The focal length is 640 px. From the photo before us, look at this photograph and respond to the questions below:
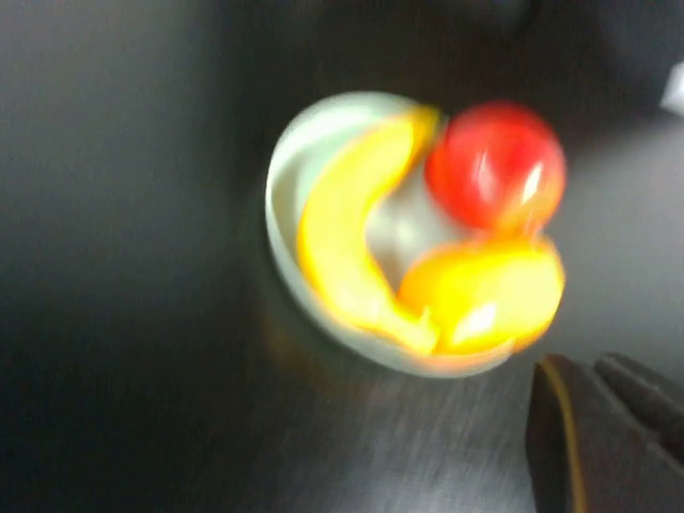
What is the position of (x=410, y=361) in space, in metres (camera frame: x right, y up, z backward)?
(0.040, -0.053, -0.354)

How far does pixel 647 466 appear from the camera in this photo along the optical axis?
0.069 meters

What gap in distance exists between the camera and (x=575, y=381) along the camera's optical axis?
9.6 cm

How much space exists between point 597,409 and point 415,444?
10.10 inches

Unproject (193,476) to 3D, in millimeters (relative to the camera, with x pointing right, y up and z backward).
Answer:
(-65, -95, -293)

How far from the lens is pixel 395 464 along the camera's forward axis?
0.324m

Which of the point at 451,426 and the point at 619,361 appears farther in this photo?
the point at 451,426

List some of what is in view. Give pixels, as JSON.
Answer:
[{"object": "banana", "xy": [348, 229]}, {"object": "apple", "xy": [496, 164]}]

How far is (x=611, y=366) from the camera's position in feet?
0.341

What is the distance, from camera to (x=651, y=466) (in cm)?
6.9

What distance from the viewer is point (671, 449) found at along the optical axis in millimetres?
78

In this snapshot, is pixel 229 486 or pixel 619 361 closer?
pixel 619 361

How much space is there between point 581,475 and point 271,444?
25.6 centimetres

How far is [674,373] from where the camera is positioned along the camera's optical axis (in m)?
0.402

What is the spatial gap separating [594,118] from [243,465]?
0.373 meters

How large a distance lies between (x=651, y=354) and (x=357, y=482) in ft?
0.689

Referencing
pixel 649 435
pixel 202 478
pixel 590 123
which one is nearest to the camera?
pixel 649 435

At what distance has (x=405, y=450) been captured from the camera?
0.329 metres
